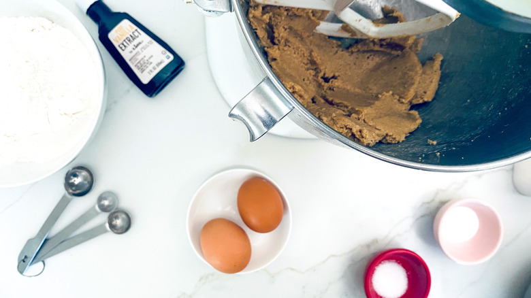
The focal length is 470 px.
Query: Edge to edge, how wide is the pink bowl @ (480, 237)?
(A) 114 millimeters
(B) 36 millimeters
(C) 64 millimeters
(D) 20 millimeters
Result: C
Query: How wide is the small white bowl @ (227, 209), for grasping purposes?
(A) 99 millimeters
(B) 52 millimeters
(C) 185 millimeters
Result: A
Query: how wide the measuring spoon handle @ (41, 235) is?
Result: 9 millimeters
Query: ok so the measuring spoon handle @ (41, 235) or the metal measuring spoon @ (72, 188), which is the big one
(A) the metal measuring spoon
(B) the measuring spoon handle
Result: A
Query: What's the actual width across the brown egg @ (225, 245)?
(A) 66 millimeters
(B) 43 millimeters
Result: B
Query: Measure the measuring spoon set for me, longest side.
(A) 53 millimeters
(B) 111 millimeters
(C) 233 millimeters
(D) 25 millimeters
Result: B
